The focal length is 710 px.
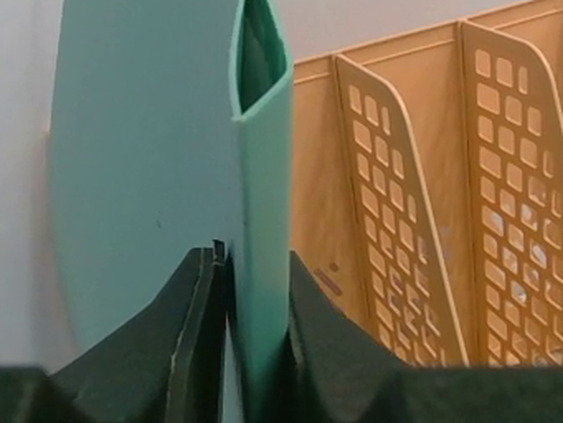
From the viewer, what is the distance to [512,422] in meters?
0.033

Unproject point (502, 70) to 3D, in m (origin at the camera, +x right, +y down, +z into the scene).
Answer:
(0.120, -0.077, 0.386)

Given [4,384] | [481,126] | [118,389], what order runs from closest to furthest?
[4,384], [118,389], [481,126]

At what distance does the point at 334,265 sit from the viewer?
45.2cm

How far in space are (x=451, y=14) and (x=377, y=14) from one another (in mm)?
63

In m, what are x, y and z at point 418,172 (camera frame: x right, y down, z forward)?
(0.063, -0.018, 0.331)

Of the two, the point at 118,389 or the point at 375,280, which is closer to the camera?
the point at 118,389

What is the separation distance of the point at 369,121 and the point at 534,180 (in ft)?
0.328

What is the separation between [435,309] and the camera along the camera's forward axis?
36.6cm

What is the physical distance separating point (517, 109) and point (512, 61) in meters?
0.028

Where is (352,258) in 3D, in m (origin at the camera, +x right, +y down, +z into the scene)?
(0.044, 0.029, 0.452)

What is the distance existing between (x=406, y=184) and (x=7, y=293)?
0.719 ft

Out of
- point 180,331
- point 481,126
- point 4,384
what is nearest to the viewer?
point 4,384

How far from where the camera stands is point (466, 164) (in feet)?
1.476

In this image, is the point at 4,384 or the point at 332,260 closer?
the point at 4,384

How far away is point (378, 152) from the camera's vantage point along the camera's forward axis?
37.5cm

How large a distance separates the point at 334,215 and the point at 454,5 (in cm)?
16.9

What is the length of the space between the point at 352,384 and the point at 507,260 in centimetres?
39.5

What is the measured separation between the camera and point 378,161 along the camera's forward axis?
37.7 cm

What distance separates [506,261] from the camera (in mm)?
450

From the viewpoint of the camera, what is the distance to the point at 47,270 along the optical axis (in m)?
0.387

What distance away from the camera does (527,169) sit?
0.391 meters
